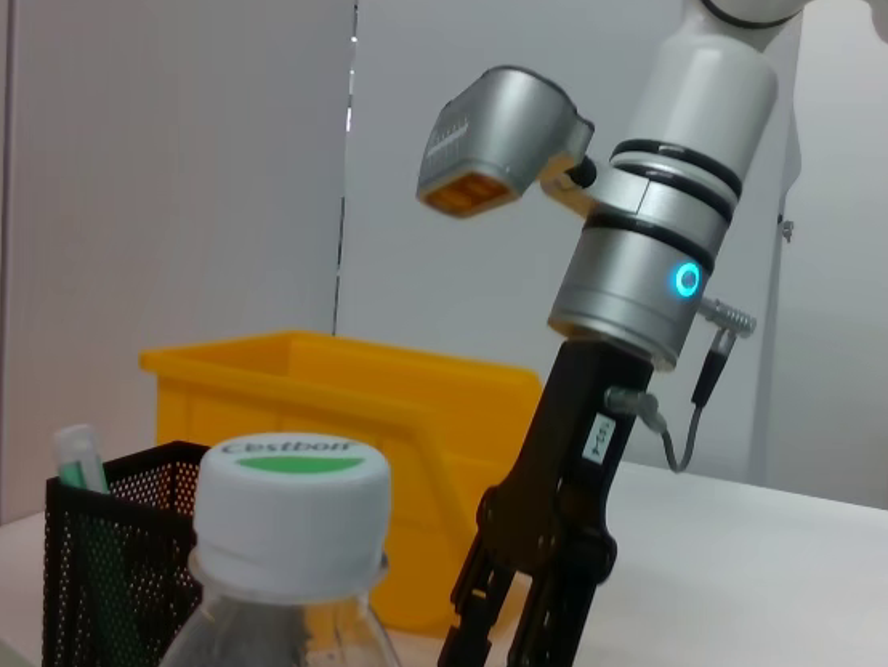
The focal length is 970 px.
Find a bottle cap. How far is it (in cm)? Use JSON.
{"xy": [290, 512], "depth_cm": 14.9}
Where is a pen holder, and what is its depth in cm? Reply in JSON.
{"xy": [121, 589], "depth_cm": 34.2}
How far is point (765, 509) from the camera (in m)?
0.758
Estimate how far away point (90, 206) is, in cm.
63.1
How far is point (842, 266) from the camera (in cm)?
221.9
